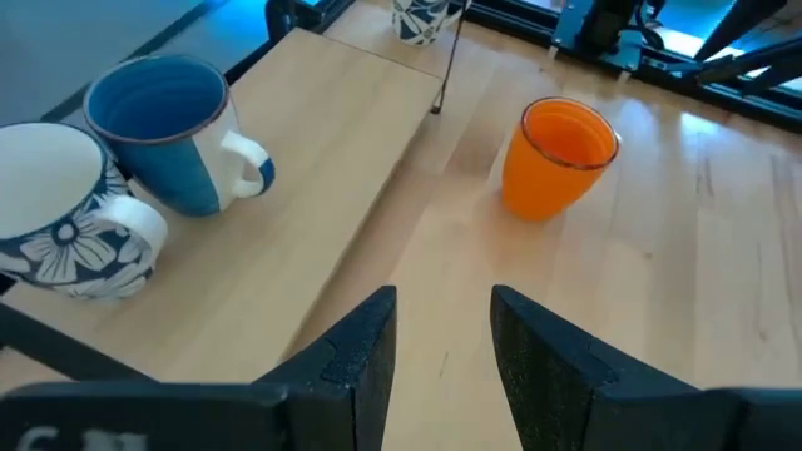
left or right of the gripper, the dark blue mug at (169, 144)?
left

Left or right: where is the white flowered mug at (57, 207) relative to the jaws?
left

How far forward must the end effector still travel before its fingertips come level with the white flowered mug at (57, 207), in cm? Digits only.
11.6

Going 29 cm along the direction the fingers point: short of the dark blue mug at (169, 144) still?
no

